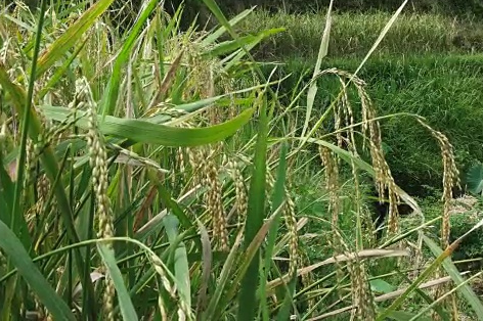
I'm curious how wide the broad green leaf at pixel (154, 129) is. Answer in metres. Answer in JSON. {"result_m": 0.03}
Depth to the broad green leaf at pixel (154, 129), please. Answer in metres. Answer in JSON. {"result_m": 1.33}
